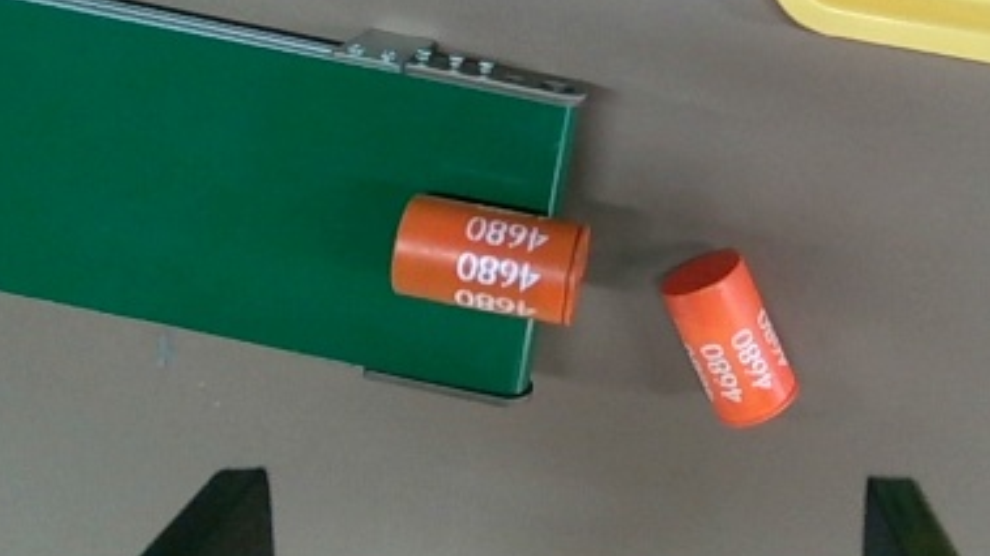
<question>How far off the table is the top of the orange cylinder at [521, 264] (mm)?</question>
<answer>about 100 millimeters</answer>
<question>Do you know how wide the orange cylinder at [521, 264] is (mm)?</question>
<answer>about 45 millimeters</answer>
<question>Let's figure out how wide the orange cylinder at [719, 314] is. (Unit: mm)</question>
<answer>about 42 millimeters</answer>
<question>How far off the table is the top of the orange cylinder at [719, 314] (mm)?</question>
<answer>about 47 millimeters</answer>
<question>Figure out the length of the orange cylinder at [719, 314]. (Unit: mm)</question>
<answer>about 91 millimeters</answer>
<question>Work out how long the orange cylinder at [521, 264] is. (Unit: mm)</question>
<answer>about 85 millimeters</answer>
